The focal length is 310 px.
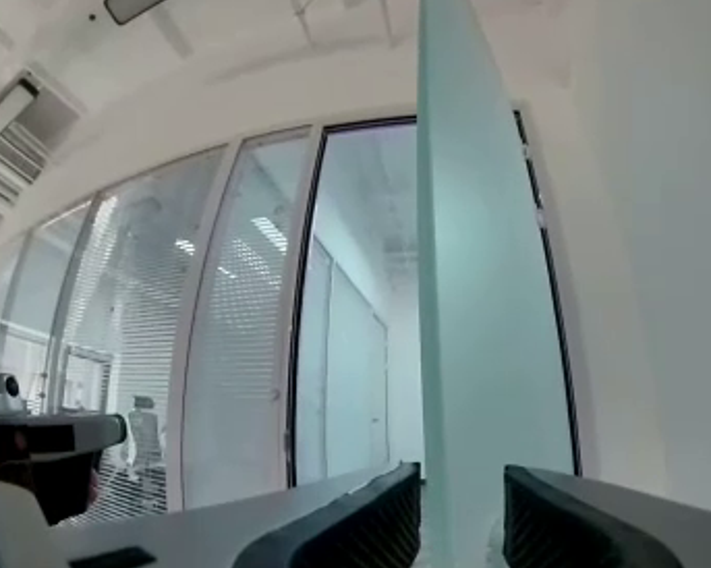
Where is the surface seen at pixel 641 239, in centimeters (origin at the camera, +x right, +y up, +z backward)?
(87.6, 16.6, -70.5)

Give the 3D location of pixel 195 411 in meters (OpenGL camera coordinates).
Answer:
(-0.601, -0.440, -1.105)

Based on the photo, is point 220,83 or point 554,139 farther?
point 220,83

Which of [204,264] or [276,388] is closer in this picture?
[276,388]

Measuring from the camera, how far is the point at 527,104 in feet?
3.834

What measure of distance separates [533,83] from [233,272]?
1.591 meters

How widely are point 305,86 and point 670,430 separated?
2196 millimetres

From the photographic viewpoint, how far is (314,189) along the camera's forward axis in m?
1.329

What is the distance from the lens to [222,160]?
61.52 inches

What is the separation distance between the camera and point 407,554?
8.2 cm

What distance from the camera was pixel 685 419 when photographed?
0.474 metres

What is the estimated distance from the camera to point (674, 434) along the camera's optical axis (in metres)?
0.505

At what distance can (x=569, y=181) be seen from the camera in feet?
3.171

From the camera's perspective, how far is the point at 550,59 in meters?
1.270

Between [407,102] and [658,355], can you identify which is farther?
[407,102]

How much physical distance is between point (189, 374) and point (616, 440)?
57.83 inches

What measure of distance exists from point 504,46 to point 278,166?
1368 mm
